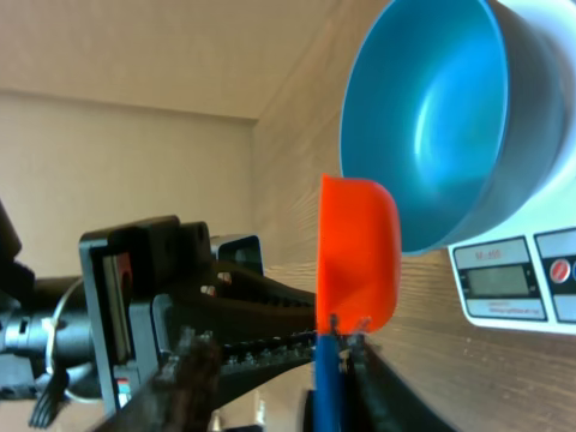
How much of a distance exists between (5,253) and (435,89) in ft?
0.968

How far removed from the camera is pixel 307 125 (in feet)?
2.192

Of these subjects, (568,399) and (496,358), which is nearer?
(568,399)

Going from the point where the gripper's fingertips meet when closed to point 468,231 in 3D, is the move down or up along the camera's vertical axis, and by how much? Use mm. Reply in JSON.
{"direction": "up", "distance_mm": 26}

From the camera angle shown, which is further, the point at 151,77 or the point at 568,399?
the point at 151,77

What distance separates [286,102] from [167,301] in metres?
0.691

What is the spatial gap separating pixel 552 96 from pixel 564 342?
0.527ft

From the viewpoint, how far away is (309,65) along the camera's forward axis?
664 millimetres

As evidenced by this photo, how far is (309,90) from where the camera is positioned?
66.3 centimetres

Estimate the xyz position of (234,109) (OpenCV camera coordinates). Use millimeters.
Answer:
(-124, -246, 899)

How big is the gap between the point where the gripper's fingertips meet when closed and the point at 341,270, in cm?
3.9

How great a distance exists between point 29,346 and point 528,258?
28.2cm

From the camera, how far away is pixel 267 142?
0.897 m

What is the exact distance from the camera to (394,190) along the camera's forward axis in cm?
31.6

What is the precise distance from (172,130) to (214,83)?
0.685ft

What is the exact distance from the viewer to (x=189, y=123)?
951mm

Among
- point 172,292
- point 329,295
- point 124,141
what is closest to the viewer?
point 329,295

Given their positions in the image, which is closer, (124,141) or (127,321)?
(127,321)

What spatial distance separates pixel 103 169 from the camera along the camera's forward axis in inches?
34.70

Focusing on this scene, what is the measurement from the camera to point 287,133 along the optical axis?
770 mm

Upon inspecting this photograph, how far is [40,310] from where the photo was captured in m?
0.162

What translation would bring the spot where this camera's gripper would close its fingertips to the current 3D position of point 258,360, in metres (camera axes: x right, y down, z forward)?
(-0.010, 0.020, 0.051)

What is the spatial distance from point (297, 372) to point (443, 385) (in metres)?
0.393

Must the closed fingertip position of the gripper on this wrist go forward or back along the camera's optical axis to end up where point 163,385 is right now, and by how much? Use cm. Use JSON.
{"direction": "back", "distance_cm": 2.8}

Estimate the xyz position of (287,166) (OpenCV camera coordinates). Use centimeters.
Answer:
(-0.1, -9.8, 76.8)

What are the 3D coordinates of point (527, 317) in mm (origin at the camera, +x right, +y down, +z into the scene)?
(160, 68, 261)

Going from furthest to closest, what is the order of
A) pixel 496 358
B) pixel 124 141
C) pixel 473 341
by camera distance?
1. pixel 124 141
2. pixel 473 341
3. pixel 496 358
